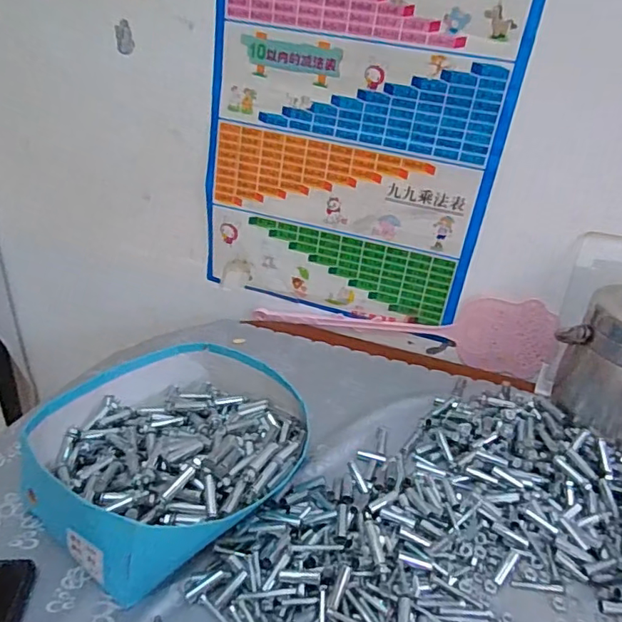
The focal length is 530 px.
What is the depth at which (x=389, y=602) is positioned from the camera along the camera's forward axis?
49.2 centimetres

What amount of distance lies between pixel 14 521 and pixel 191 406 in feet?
0.720

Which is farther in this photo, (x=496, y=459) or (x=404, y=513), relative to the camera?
(x=496, y=459)

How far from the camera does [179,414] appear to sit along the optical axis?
0.655 m

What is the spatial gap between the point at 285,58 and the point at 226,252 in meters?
0.350

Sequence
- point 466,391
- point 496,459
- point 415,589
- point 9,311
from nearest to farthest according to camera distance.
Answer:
point 415,589 → point 496,459 → point 466,391 → point 9,311

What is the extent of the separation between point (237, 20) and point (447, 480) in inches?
28.68

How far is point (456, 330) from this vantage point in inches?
35.66

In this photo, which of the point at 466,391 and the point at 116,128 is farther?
the point at 116,128

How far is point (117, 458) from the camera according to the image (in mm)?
575

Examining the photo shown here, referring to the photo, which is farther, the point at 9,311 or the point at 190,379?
the point at 9,311

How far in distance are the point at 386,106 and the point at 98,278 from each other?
717 millimetres

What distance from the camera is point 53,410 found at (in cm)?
59.9

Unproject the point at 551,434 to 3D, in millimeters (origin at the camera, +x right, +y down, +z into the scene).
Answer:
(308, 159, 678)

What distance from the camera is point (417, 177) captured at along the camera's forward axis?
2.675 ft

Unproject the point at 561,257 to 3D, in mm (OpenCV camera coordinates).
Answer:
(385, -82, 814)

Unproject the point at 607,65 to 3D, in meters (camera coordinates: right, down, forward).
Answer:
(0.402, -0.334, 0.718)

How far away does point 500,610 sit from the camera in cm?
51.5

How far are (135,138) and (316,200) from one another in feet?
1.222

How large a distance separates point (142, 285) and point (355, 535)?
2.472 feet

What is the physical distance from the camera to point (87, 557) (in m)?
0.493

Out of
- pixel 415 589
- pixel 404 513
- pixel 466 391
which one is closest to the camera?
pixel 415 589

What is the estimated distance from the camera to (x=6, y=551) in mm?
531
